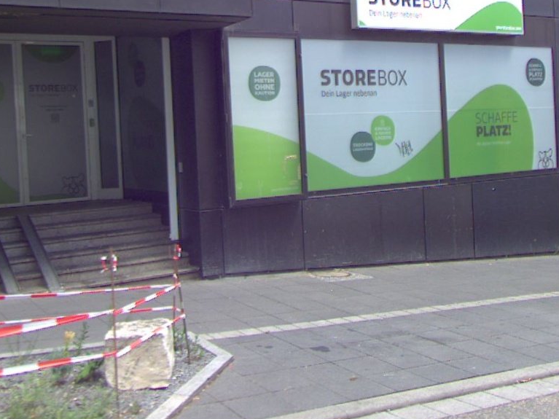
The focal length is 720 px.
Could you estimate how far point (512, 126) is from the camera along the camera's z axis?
12329mm

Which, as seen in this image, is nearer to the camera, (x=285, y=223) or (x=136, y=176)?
(x=285, y=223)

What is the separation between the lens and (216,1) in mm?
7962

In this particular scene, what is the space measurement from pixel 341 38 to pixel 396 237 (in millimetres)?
2990

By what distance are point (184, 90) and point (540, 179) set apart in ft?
22.2

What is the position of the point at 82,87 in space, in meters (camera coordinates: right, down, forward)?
(-3.17, -1.88, 11.34)

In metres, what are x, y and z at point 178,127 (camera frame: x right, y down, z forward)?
(-1.34, -1.04, 9.42)

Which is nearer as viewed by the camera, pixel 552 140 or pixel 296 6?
pixel 296 6

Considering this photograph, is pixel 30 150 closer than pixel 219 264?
No

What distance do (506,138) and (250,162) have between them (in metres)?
5.07

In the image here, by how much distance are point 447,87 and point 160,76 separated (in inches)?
184

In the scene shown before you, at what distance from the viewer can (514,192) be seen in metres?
12.3

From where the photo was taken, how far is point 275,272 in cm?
933

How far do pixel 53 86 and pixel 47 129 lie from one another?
2.18 feet

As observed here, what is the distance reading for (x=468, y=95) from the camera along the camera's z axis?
11640mm

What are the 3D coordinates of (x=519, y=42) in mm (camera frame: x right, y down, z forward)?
(4090, -2738, 12221)

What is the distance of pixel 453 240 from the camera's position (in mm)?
11500

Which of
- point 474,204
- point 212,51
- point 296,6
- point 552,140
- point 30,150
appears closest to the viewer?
point 212,51

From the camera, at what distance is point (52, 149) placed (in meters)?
11.2

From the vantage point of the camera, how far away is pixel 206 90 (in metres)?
9.06

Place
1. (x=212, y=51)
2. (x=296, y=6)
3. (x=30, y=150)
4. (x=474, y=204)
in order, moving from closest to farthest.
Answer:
(x=212, y=51) < (x=296, y=6) < (x=30, y=150) < (x=474, y=204)

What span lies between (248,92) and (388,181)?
2.69 metres

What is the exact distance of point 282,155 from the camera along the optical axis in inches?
381
